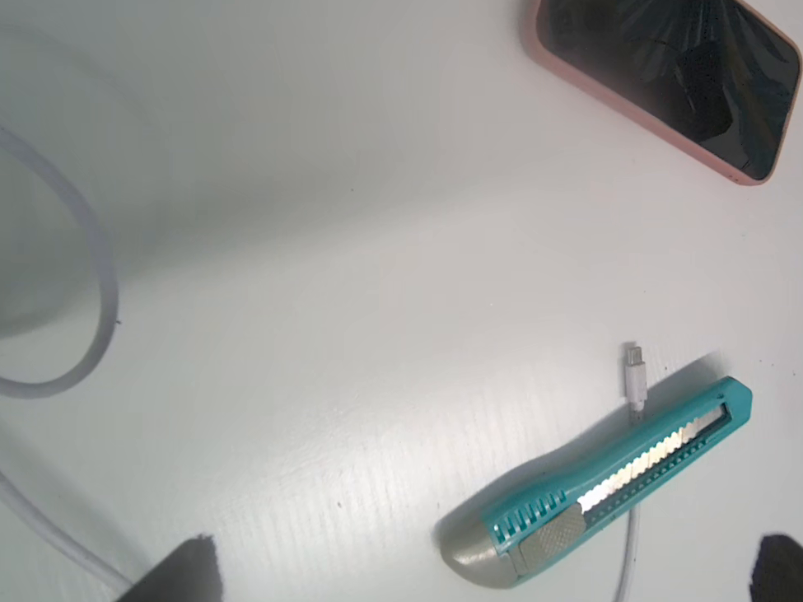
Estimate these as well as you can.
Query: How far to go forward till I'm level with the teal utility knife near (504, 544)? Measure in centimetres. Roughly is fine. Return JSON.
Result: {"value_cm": 9}
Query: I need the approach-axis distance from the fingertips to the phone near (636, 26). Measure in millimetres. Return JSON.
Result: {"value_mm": 197}
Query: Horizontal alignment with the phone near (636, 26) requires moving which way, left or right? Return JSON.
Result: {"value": "right"}
